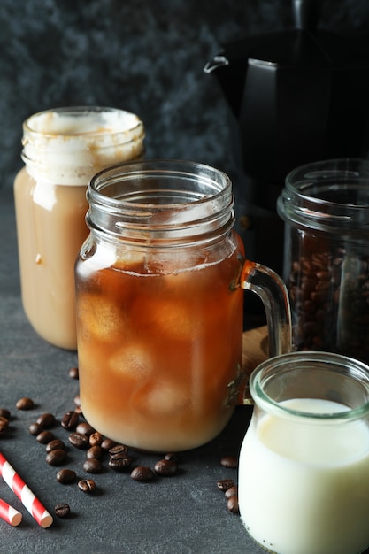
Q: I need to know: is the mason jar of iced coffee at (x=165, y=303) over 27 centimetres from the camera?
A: yes
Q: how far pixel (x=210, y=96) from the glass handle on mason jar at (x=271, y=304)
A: 28.0 centimetres
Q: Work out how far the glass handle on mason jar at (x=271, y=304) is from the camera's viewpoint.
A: It's roughly 62.8 centimetres from the lens.
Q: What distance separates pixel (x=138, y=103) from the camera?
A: Roughly 88.7 centimetres.
